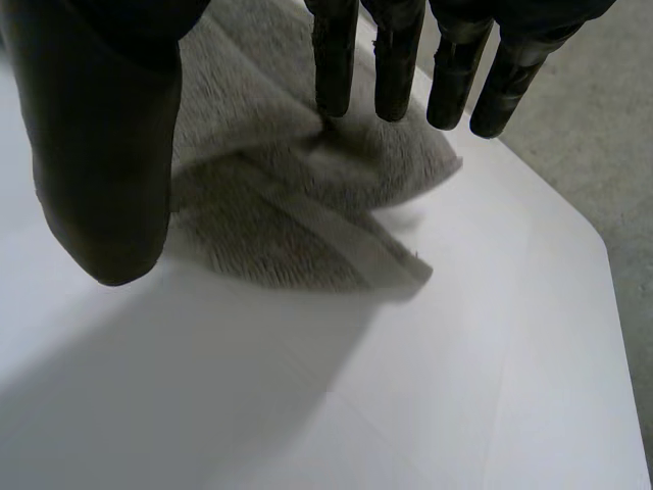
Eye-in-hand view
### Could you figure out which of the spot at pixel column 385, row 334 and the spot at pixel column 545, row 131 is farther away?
The spot at pixel column 545, row 131 sits farther back.

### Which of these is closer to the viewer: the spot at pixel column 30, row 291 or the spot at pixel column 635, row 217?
Pretty sure it's the spot at pixel column 30, row 291.

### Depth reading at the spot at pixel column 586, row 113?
Roughly 540 mm from the viewpoint.

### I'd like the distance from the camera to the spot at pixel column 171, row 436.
Maybe 126 mm.

